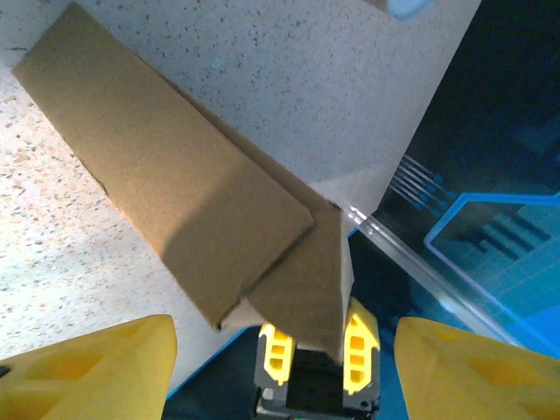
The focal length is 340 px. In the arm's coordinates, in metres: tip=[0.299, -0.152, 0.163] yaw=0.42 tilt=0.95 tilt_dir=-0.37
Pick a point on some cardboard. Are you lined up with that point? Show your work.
Cardboard: pixel (240, 231)
Spot straight below the gripper: (39, 66)
Offset right in the image ~ 0.008 m
Offset up in the image ~ 0.013 m (as if seen from straight overhead; perspective puts the point's pixel below the landing spot)
Image right, in the arm's axes = (cos(yaw), sin(yaw)) = (cos(0.42), sin(0.42)) = (0.913, 0.408)
Image up, in the arm's axes = (-sin(yaw), cos(yaw)) = (-0.408, 0.913)
Move = offset right * image right + offset up * image up = 0.008 * (0.913, 0.408) + 0.013 * (-0.408, 0.913) = (0.002, 0.015) m
Target = tip + move = (0.299, -0.152) + (0.002, 0.015) = (0.301, -0.137) m
Distance to move = sqrt(0.002**2 + 0.015**2) = 0.015 m
Lined up (within 0.02 m)? 0.015 < 0.02, so yes
